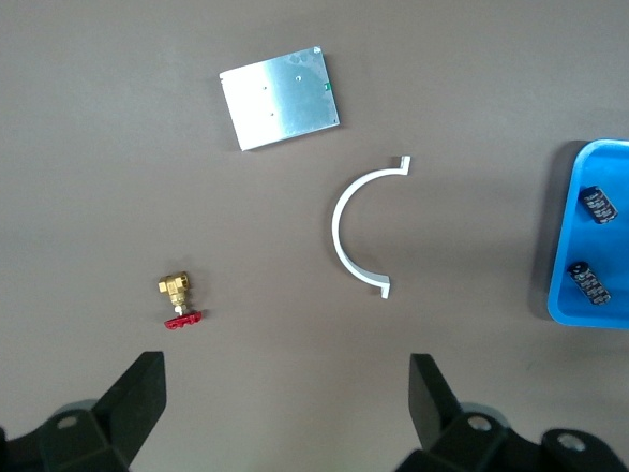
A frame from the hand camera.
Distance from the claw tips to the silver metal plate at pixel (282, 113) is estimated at 41.1 cm.
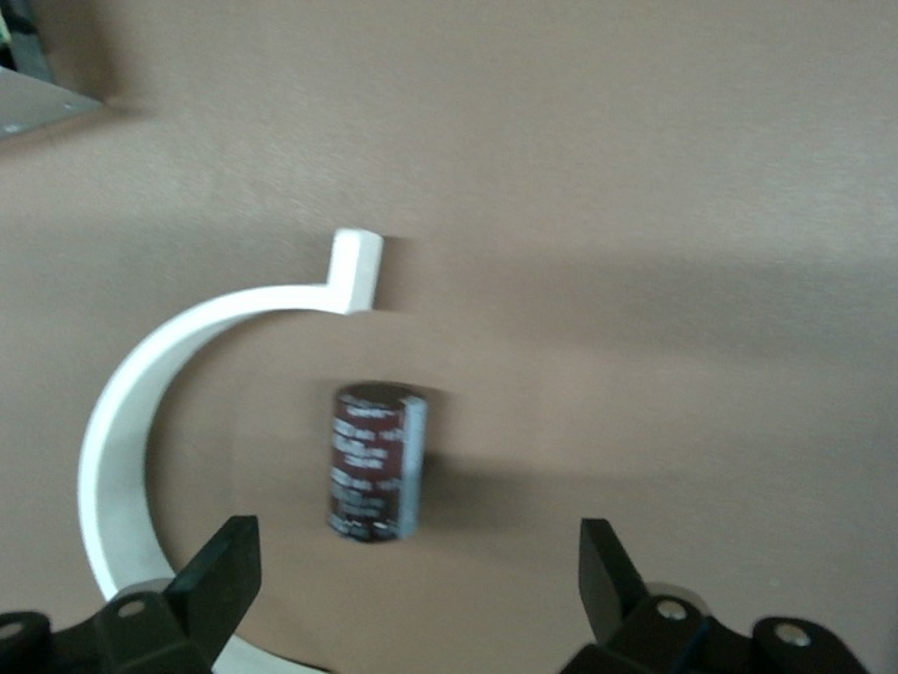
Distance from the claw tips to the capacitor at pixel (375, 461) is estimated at 3.0 cm.
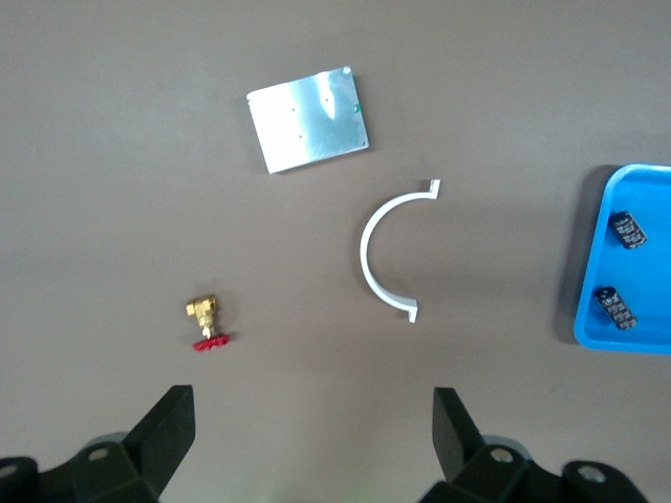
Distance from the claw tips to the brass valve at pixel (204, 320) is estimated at 44.6 cm.
